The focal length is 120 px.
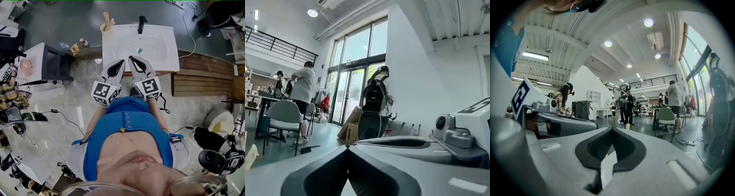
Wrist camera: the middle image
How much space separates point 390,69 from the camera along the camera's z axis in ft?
10.453

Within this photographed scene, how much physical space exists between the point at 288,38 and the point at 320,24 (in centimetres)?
210.8

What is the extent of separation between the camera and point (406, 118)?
2.731 metres

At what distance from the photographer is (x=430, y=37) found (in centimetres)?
226.2

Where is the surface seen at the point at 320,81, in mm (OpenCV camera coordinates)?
(-2383, -833, 5503)

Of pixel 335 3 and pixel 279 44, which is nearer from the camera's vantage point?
pixel 335 3

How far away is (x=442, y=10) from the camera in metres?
1.550

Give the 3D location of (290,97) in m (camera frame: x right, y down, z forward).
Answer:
(-1.389, 0.010, 1.813)

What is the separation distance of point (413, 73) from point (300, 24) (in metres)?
6.480

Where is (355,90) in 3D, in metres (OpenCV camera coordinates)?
(-0.446, -0.305, 4.365)

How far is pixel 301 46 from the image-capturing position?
539.6cm

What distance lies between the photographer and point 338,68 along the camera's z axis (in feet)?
16.863

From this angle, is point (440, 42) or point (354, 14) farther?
point (354, 14)

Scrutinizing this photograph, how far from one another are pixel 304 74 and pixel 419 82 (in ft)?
8.308

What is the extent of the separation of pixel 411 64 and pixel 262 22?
7305 mm

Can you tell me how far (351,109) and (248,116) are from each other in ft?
11.196

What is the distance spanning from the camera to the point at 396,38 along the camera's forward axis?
10.490 ft

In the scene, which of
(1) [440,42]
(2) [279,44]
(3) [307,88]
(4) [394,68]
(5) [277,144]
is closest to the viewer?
(5) [277,144]

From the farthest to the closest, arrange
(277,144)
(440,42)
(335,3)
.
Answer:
1. (335,3)
2. (440,42)
3. (277,144)

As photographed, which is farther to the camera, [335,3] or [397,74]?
[335,3]

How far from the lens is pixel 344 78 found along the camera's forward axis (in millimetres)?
4834

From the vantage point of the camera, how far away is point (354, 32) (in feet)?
16.208

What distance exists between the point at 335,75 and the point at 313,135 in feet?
10.824
